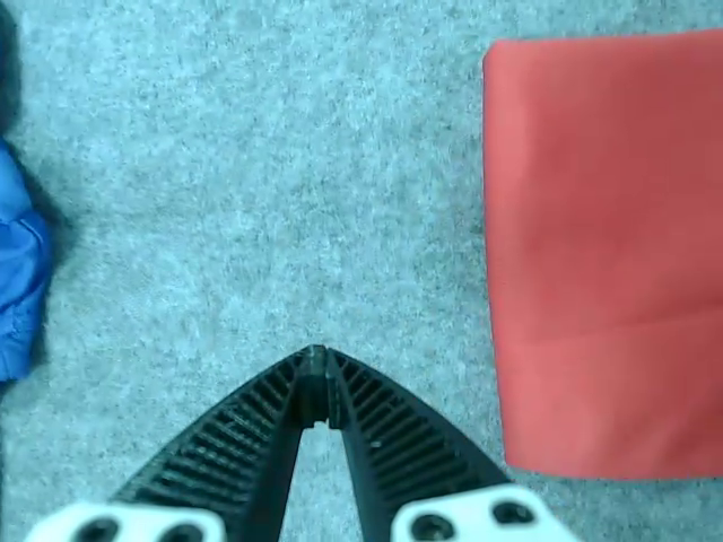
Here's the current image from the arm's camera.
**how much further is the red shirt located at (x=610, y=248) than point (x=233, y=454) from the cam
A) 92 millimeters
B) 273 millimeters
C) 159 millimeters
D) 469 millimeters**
A

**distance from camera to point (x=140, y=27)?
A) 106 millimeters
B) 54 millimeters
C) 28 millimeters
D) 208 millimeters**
D

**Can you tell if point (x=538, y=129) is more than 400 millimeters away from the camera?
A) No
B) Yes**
A

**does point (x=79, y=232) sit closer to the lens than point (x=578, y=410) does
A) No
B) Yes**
A

